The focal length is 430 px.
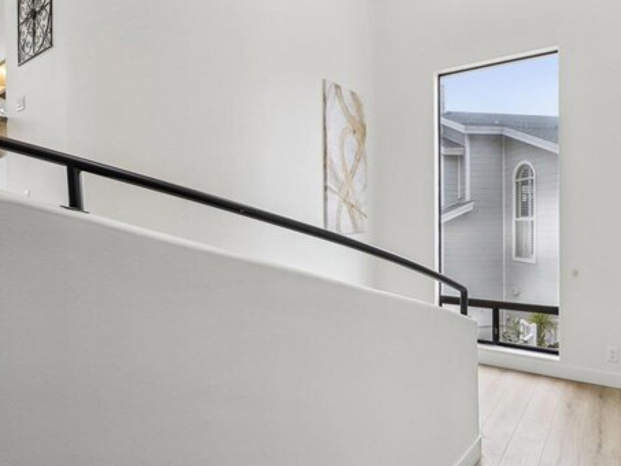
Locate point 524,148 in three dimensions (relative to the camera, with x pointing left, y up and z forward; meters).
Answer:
(-2.04, 0.80, 3.94)

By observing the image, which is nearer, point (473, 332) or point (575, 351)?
point (473, 332)

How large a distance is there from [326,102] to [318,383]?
9.97 ft

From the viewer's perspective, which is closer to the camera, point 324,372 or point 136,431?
point 136,431

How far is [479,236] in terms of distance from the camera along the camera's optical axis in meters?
4.23

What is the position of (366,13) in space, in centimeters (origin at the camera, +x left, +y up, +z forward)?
(-62, 238, 458)

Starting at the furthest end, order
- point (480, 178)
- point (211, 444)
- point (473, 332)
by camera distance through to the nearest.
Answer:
point (480, 178) > point (473, 332) > point (211, 444)

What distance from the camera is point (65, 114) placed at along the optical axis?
2.46 metres

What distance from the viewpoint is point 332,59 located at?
4067 millimetres

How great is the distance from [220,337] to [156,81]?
6.48 ft

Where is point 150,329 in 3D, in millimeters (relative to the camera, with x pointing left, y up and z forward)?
(385, -234, 1058)

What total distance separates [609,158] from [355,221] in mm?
2263

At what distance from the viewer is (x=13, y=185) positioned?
306cm

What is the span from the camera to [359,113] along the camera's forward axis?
4421 mm

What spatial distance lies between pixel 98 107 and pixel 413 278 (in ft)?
10.6

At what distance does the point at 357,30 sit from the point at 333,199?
6.15ft

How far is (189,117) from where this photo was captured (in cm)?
279

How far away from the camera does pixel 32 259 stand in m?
0.90

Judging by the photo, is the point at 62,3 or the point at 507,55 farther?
the point at 507,55

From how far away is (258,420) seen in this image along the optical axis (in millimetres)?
1284

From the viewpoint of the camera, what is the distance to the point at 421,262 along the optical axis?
436 cm

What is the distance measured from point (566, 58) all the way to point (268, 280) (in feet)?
12.0

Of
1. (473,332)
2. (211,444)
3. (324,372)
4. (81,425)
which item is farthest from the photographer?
(473,332)
